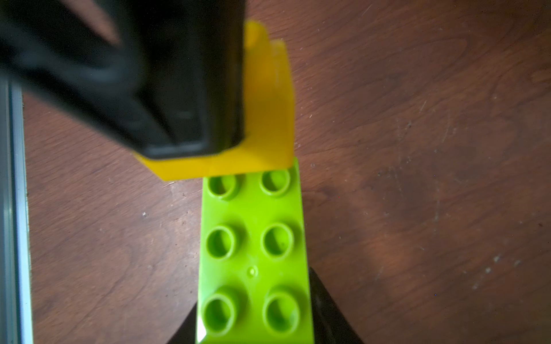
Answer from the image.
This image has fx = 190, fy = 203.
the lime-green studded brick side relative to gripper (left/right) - left
